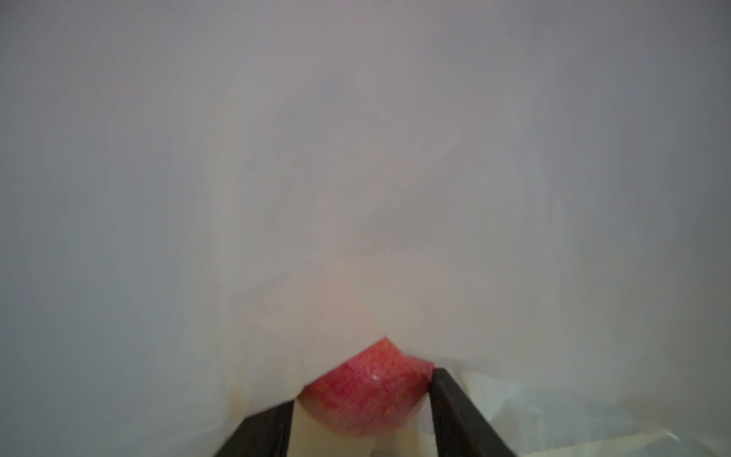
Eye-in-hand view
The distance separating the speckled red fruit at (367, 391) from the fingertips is 0.4 inches.
